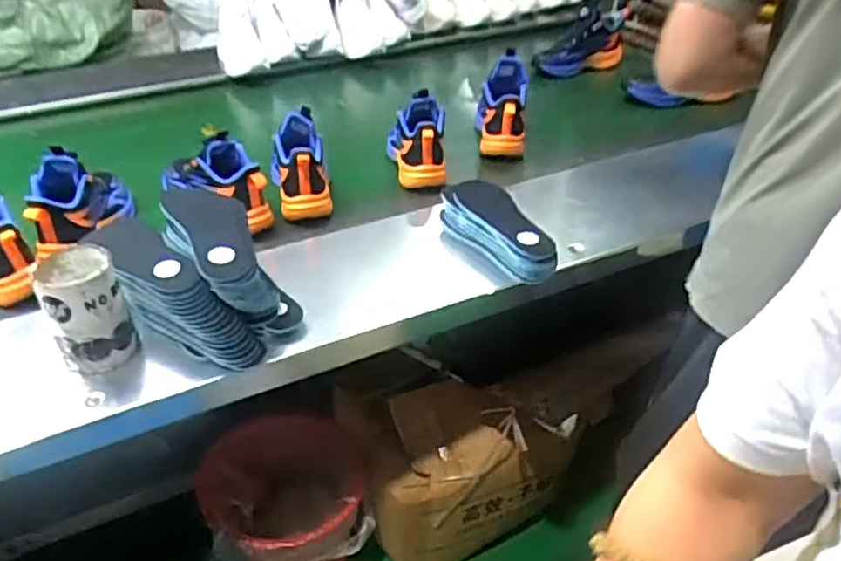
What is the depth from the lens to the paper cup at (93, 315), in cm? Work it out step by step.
Opposite edges: (60, 250), (120, 391)
Actual span across the view ≈ 17.6 cm
Span in pixels = sqrt((120 - 60)^2 + (391 - 250)^2) = 153 px
Focal length ≈ 660 px
Depth = focal length * actual span / span in pixels = 660 * 17.6 / 153 = 75.9 cm
